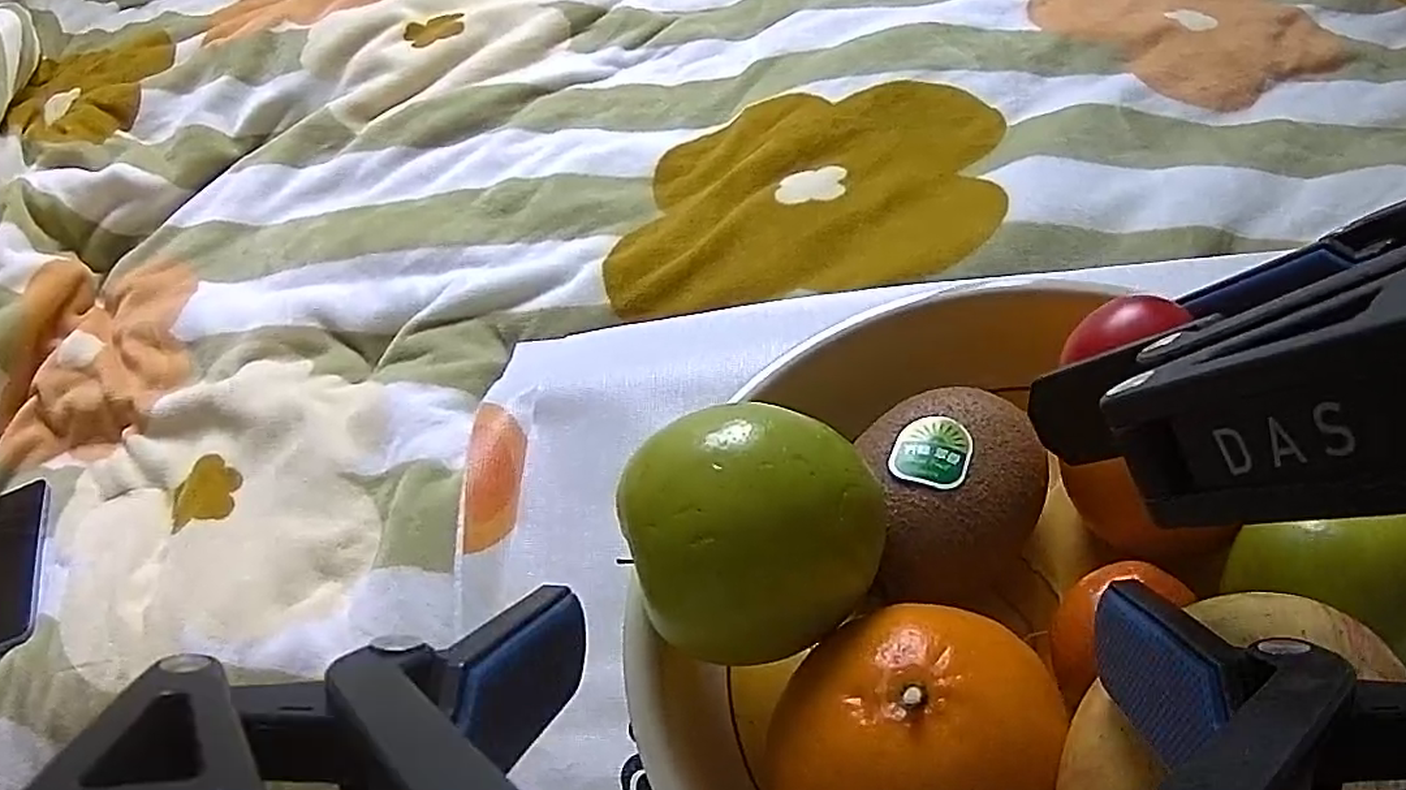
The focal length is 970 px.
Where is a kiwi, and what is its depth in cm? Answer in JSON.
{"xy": [960, 513], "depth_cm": 21.5}
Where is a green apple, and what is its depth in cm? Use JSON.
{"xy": [750, 519], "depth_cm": 18.1}
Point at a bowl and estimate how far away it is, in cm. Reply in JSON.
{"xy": [699, 719], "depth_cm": 19.5}
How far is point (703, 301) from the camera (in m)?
0.594
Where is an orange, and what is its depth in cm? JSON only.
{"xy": [917, 737], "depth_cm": 16.6}
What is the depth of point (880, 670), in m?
0.175
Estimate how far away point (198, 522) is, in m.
0.493
